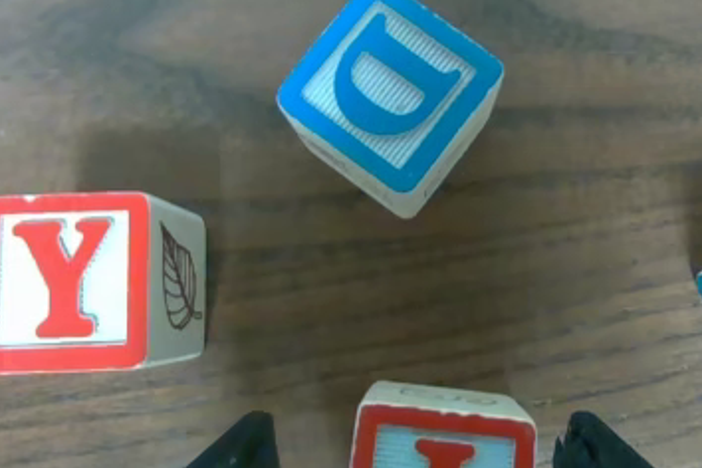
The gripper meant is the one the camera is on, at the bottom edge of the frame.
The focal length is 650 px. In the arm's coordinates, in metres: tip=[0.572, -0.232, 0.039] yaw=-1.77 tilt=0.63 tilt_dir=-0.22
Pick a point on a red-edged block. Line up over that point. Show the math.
Red-edged block: at (88, 270)
Spot straight below the gripper: (406, 444)
Offset right in the picture ≈ -0.053 m
Offset up in the picture ≈ 0.027 m
Picture right, in the arm's axes = (cos(yaw), sin(yaw)) = (cos(-1.77), sin(-1.77)) = (-0.198, -0.980)
Picture up, in the arm's axes = (-sin(yaw), cos(yaw)) = (0.980, -0.198)
Move = offset right × picture right + offset up × picture up = -0.053 × (-0.198, -0.980) + 0.027 × (0.980, -0.198) = (0.037, 0.047) m
Goal = tip + move = (0.572, -0.232) + (0.037, 0.047) = (0.609, -0.185) m
Length of the move = √(0.037² + 0.047²) = 0.060 m
Lined up before the move (within 0.02 m)? 0.060 ≥ 0.02, so no
